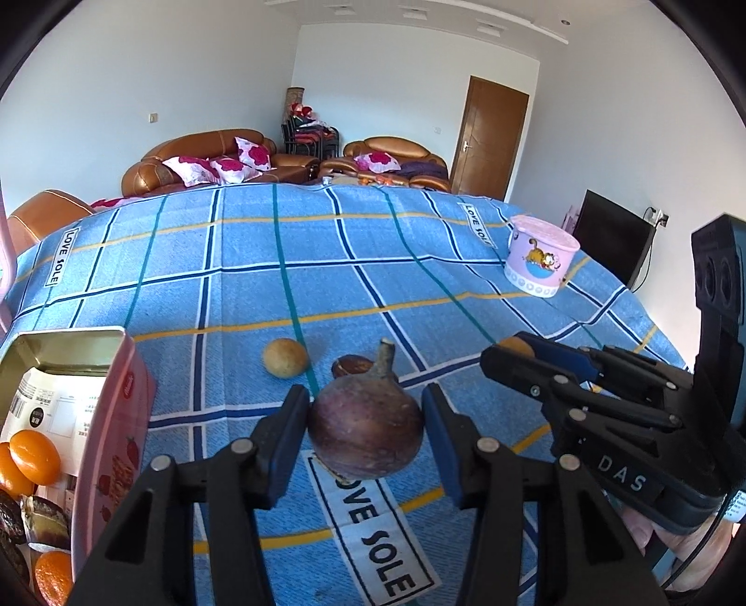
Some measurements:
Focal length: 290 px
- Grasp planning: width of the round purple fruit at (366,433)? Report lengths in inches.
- 1.7 in
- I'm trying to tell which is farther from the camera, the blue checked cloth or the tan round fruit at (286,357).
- the blue checked cloth
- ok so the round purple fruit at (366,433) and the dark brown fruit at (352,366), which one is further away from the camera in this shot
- the dark brown fruit
